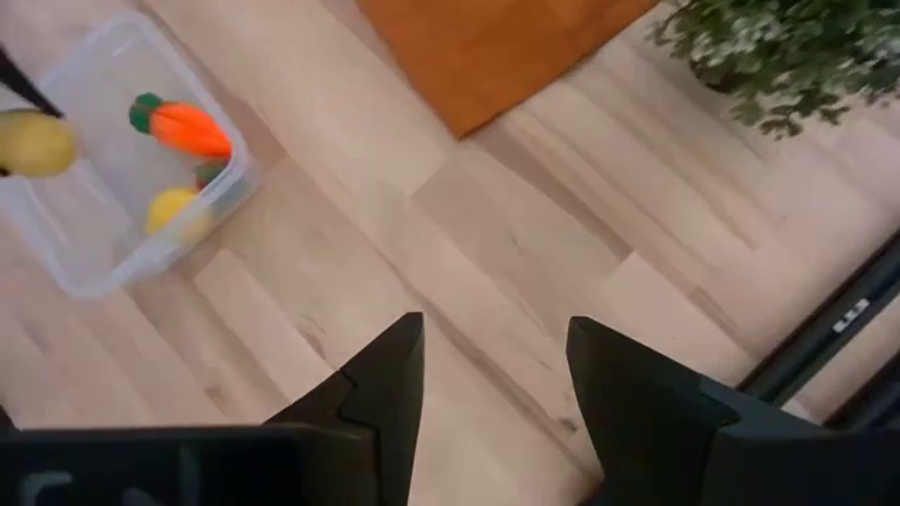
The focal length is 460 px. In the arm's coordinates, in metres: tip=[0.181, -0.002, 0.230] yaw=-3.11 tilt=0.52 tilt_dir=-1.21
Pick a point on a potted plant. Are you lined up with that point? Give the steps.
Potted plant: at (798, 55)
Spot straight below the gripper: (519, 323)
Offset right in the picture ~ 0.137 m
Offset up in the picture ~ 0.129 m
Picture right, in the arm's axes = (cos(yaw), sin(yaw)) = (cos(-3.11), sin(-3.11)) = (-1.000, -0.032)
Picture up, in the arm's axes = (-sin(yaw), cos(yaw)) = (0.032, -1.000)
Move = offset right * picture right + offset up * picture up = 0.137 * (-1.000, -0.032) + 0.129 * (0.032, -1.000) = (-0.133, -0.133) m
Goal = tip + move = (0.181, -0.002) + (-0.133, -0.133) = (0.048, -0.135) m
Distance to move = sqrt((-0.133)**2 + (-0.133)**2) = 0.188 m
Lined up (within 0.02 m)? 0.188 >= 0.02, so no
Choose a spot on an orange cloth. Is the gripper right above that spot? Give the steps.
Orange cloth: at (483, 49)
Spot straight below the gripper: (519, 323)
Offset right in the picture ~ -0.026 m
Offset up in the picture ~ 0.220 m
Picture right, in the arm's axes = (cos(yaw), sin(yaw)) = (cos(-3.11), sin(-3.11)) = (-1.000, -0.032)
Picture up, in the arm's axes = (-sin(yaw), cos(yaw)) = (0.032, -1.000)
Move = offset right * picture right + offset up * picture up = -0.026 * (-1.000, -0.032) + 0.220 * (0.032, -1.000) = (0.033, -0.219) m
Goal = tip + move = (0.181, -0.002) + (0.033, -0.219) = (0.214, -0.221) m
Distance to move = sqrt(0.033**2 + (-0.219)**2) = 0.221 m
Lined up (within 0.02 m)? 0.221 >= 0.02, so no
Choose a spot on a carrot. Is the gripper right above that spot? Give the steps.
Carrot: at (183, 127)
Spot straight below the gripper: (519, 323)
Offset right in the picture ~ -0.261 m
Offset up in the picture ~ 0.153 m
Picture right, in the arm's axes = (cos(yaw), sin(yaw)) = (cos(-3.11), sin(-3.11)) = (-1.000, -0.032)
Picture up, in the arm's axes = (-sin(yaw), cos(yaw)) = (0.032, -1.000)
Move = offset right * picture right + offset up * picture up = -0.261 * (-1.000, -0.032) + 0.153 * (0.032, -1.000) = (0.266, -0.145) m
Goal = tip + move = (0.181, -0.002) + (0.266, -0.145) = (0.447, -0.147) m
Distance to move = sqrt(0.266**2 + (-0.145)**2) = 0.303 m
Lined up (within 0.02 m)? 0.303 >= 0.02, so no
